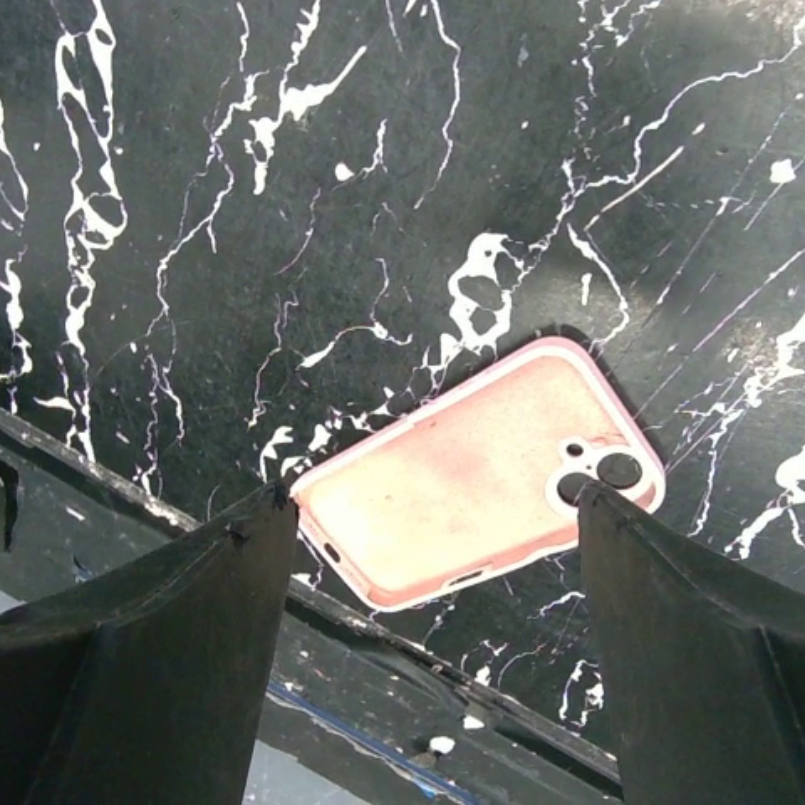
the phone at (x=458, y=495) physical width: 7.7 centimeters.
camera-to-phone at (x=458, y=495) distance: 26.9 centimeters.
